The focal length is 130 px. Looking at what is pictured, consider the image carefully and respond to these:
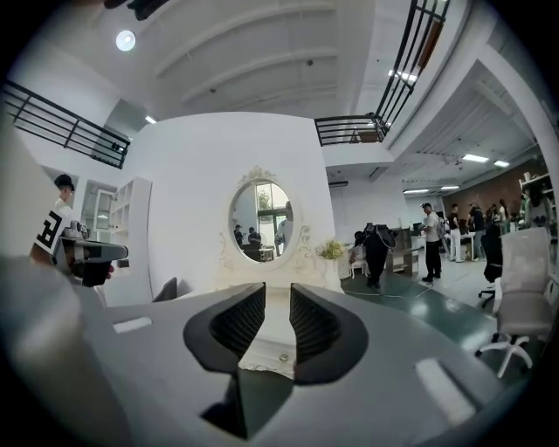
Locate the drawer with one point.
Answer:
[281, 356]

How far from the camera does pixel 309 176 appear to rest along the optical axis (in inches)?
33.68

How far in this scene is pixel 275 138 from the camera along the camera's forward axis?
3.068 ft

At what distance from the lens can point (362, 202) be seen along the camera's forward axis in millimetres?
3113

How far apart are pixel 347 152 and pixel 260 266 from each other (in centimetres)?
260.2

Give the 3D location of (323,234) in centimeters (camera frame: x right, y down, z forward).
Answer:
(28.7, 8.9, 79.9)

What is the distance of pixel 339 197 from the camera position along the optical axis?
325.0 cm

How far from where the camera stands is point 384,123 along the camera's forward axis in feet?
6.746

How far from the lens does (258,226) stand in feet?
2.977

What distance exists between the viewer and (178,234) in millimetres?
1048

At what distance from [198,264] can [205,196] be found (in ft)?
1.854

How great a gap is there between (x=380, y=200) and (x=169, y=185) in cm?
431.4

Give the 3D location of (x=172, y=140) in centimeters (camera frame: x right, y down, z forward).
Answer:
(-132.2, -100.9, 124.6)

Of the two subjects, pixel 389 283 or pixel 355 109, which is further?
pixel 355 109

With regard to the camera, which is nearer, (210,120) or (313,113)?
(210,120)

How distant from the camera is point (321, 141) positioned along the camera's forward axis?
2485 millimetres

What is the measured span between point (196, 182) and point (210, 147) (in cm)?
34.5

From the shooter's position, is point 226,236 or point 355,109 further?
point 355,109
